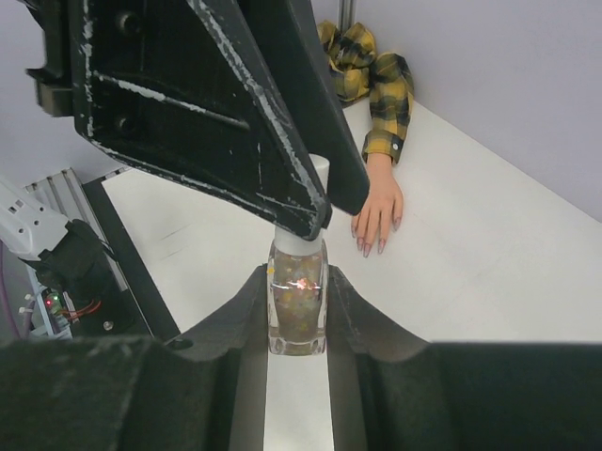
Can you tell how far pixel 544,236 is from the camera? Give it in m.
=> 0.641 m
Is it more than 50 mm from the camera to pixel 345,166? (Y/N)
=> Y
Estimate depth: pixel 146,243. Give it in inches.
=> 25.6 in
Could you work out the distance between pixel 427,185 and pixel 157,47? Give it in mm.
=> 673 mm
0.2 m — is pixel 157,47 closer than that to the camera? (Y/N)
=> Y
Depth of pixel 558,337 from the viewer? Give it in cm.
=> 53.4 cm
